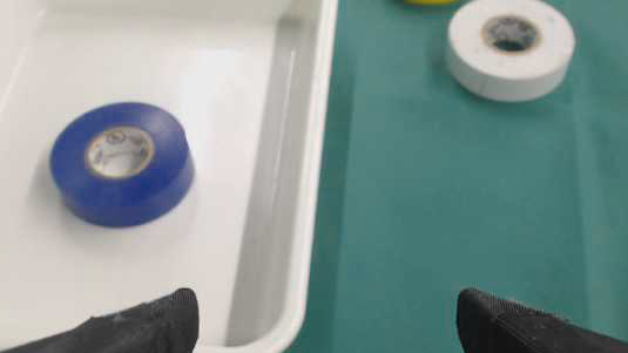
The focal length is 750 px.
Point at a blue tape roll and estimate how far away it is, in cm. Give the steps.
Location: (121, 163)
Edge pixels: (57, 183), (187, 146)
Apparent span = sqrt((187 - 57)**2 + (183 - 146)**2) = 135 px
Real span ~ 7.2 cm
Depth = focal length * real span / apparent span = 750 * 7.2 / 135 = 40.0 cm
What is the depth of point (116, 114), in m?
0.420
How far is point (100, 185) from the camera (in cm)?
39.5
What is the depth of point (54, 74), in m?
0.469
